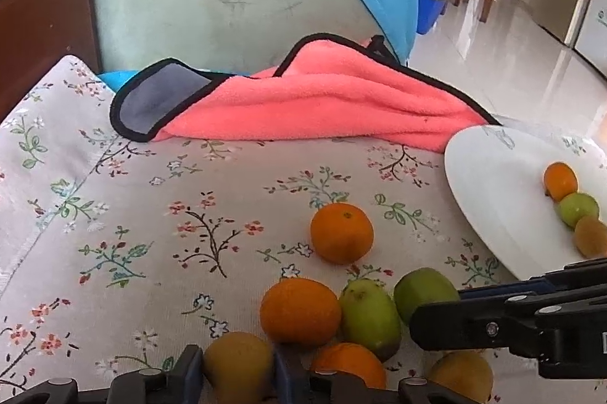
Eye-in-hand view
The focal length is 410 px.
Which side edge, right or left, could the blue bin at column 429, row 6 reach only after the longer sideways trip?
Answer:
Left
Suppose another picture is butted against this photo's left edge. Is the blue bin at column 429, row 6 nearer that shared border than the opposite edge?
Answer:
No
